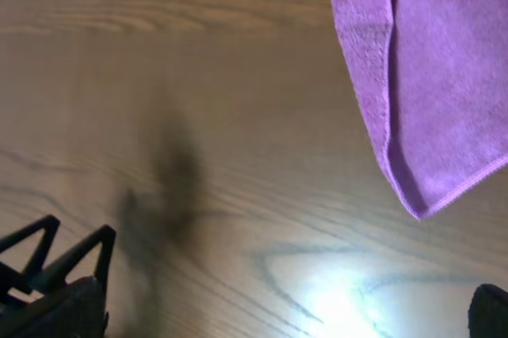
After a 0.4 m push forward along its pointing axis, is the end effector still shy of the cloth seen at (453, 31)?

No.

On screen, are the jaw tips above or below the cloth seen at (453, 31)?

The jaw tips appear below the cloth seen at (453, 31) in the picture.

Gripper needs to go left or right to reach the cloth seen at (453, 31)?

Easy: right.

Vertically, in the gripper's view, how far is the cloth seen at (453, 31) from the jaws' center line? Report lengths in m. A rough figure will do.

Roughly 0.05 m up.

